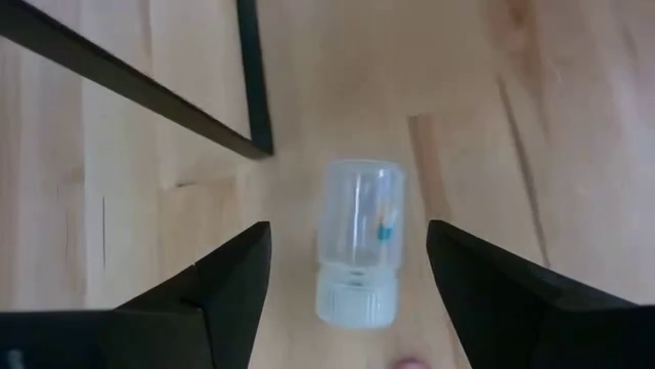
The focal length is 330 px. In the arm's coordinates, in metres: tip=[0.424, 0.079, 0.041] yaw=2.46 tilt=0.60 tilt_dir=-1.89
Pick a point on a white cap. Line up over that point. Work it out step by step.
White cap: pixel (355, 299)
Spot straight below the gripper: (368, 240)
Error right in the picture: about -0.005 m
Error up in the picture: about -0.025 m
Picture right, in the arm's axes = (cos(yaw), sin(yaw)) = (cos(2.46), sin(2.46)) = (-0.777, 0.630)
Picture up, in the arm's axes = (-sin(yaw), cos(yaw)) = (-0.630, -0.777)
Move = error right * picture right + error up * picture up = -0.005 * (-0.777, 0.630) + (-0.025) * (-0.630, -0.777) = (0.020, 0.016) m
Target = tip + move = (0.424, 0.079) + (0.020, 0.016) = (0.444, 0.095) m
Length of the move = sqrt(0.020^2 + 0.016^2) = 0.026 m
Lined up before moving (within 0.02 m)? 0.026 >= 0.02, so no
